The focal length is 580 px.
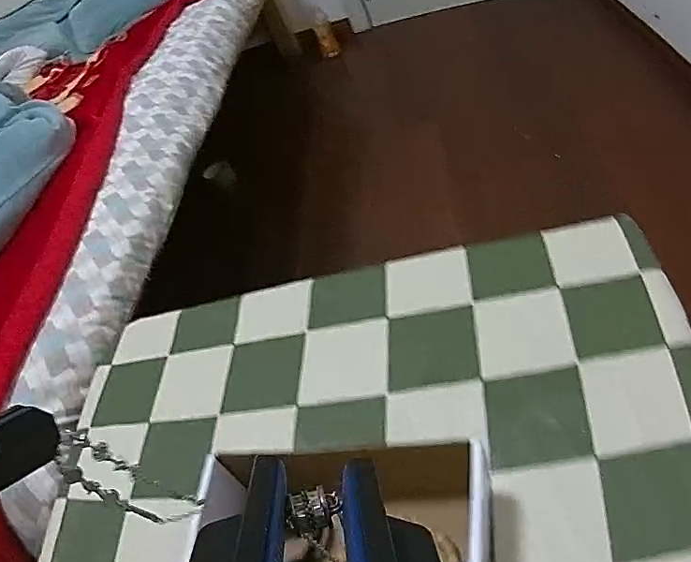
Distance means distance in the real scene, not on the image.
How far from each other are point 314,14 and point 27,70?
3.757ft

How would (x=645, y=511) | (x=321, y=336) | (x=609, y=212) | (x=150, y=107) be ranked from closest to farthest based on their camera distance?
(x=645, y=511) → (x=321, y=336) → (x=150, y=107) → (x=609, y=212)

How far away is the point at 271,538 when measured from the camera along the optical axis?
88mm

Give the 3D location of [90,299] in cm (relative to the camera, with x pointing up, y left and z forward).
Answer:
(-2.0, 32.4, 68.7)

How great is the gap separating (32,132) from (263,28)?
158.3cm

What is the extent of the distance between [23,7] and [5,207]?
1.760m

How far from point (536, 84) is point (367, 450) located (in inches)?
59.23

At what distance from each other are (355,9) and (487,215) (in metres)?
1.382

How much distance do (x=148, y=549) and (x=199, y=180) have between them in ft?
4.854

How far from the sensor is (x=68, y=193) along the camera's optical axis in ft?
2.743

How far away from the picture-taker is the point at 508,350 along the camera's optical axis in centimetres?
44.5

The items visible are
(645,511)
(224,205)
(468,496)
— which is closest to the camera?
(645,511)

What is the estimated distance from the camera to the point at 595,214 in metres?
1.144

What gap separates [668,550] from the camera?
0.969 feet

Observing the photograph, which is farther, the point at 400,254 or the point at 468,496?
the point at 400,254

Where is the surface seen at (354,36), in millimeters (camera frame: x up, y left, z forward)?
(1005, -46, 2232)

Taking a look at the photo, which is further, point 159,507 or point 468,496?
point 159,507

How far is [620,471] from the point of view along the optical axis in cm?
34.5

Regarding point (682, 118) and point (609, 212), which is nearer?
point (609, 212)

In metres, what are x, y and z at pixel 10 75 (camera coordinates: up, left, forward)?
(0.750, 1.158, 1.696)

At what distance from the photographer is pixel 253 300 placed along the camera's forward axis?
58.3 cm

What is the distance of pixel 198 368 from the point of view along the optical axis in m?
0.539

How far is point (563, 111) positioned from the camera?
4.714 ft
